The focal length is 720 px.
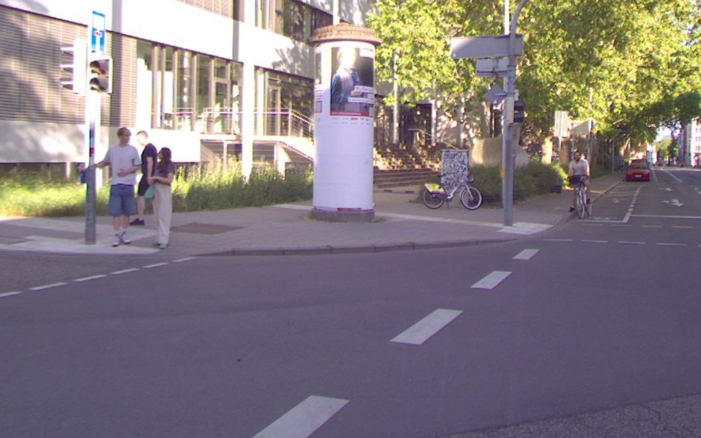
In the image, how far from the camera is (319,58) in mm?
15491

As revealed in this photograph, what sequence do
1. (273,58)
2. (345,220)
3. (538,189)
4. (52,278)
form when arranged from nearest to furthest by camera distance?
(52,278) < (345,220) < (538,189) < (273,58)

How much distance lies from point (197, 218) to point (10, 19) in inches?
400

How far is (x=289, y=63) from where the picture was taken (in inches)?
1394

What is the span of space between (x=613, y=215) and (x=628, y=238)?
249 inches

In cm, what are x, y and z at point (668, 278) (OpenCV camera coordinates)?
(395, 70, 892)

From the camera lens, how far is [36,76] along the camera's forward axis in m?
21.2

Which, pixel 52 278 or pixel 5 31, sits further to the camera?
pixel 5 31

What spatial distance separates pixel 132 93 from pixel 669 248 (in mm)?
18949

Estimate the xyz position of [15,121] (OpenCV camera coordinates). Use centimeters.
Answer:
(-956, -271, 2049)

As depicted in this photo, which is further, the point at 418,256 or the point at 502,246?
the point at 502,246

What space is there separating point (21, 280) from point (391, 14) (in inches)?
632

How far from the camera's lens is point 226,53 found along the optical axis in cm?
3009

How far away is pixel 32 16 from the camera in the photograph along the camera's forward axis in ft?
68.5

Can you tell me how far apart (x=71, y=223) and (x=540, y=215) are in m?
11.6

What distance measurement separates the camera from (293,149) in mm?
27993

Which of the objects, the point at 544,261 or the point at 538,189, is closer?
the point at 544,261

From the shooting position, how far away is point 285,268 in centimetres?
952

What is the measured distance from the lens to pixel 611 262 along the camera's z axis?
10331mm

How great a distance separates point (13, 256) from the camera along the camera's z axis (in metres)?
10.3

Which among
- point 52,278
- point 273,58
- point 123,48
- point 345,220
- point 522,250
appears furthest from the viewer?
point 273,58

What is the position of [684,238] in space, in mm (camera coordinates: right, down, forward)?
(6435, 340, 13774)

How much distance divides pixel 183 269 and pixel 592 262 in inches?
226
